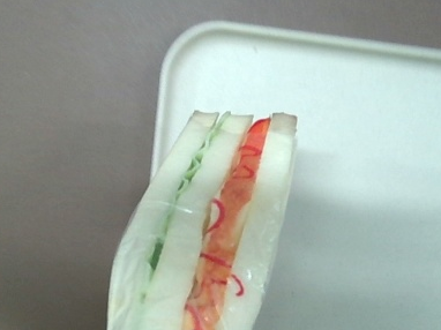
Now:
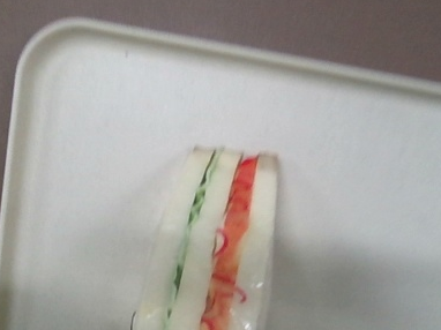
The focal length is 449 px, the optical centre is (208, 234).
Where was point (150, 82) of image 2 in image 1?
[277, 74]
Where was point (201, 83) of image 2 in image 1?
[322, 73]
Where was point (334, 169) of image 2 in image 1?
[437, 141]
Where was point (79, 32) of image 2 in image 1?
[213, 33]
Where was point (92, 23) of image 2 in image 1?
[226, 25]
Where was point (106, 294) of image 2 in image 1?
hidden
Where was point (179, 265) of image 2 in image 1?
moved
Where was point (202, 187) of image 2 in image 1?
moved
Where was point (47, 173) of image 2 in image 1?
hidden
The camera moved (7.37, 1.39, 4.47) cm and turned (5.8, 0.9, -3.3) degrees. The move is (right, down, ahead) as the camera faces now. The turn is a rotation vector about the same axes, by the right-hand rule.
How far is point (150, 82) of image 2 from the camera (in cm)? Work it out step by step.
Match in image 1: (277, 74)
Lens distortion: small
With the camera's turn undone = (277, 74) rotated by (-5.8, -0.9, 3.3) degrees = (275, 128)
Disparity in x = 275 - 150 = 125 px
Pixels from centre = 275 - 208 = 67 px
Depth = (focal length * move right - pixels from centre * move ahead) / disparity = (449 * 7.37 - 67 * 4.47) / 125 = (3309.13 - 299.49) / 125 = 3009.64 / 125 = 24.1 cm
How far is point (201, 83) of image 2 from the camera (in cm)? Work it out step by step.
Match in image 1: (322, 73)
Lens distortion: small
With the camera's turn undone = (322, 73) rotated by (-5.8, -0.9, 3.3) degrees = (319, 129)
Disparity in x = 319 - 201 = 118 px
Pixels from centre = 319 - 208 = 111 px
Depth = (focal length * move right - pixels from centre * move ahead) / disparity = (449 * 7.37 - 111 * 4.47) / 118 = (3309.13 - 496.17) / 118 = 2812.96 / 118 = 23.8 cm
